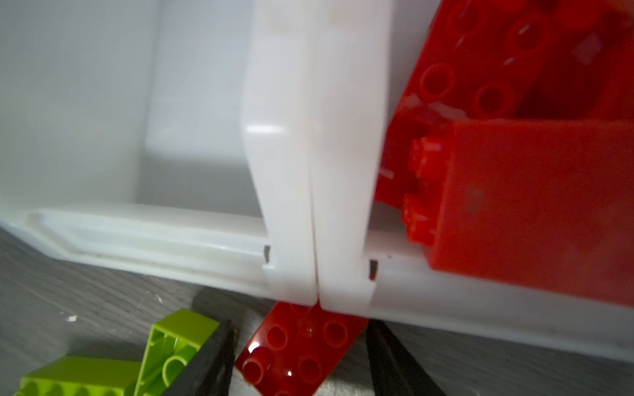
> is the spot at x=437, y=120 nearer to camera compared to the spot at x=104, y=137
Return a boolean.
True
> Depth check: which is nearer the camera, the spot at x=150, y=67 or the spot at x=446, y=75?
The spot at x=446, y=75.
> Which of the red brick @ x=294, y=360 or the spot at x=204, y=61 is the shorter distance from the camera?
The red brick @ x=294, y=360.
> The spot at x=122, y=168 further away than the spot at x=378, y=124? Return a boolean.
True
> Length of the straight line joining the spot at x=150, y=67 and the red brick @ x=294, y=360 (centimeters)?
About 16 centimeters.
